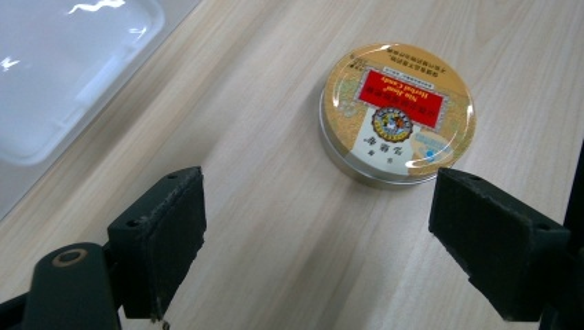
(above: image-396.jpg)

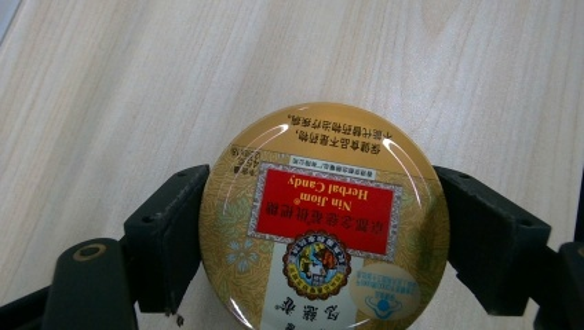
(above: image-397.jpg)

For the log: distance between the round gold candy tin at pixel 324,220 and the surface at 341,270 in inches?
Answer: 0.5 inches
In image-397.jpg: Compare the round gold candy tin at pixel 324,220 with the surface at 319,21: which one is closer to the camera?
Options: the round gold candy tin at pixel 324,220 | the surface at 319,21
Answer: the round gold candy tin at pixel 324,220
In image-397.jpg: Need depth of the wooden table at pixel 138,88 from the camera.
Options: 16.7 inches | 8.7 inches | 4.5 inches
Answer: 4.5 inches
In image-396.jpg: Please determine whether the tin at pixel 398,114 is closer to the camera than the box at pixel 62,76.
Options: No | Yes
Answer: Yes
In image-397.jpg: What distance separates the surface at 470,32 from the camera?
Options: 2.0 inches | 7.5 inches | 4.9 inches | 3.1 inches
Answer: 4.9 inches
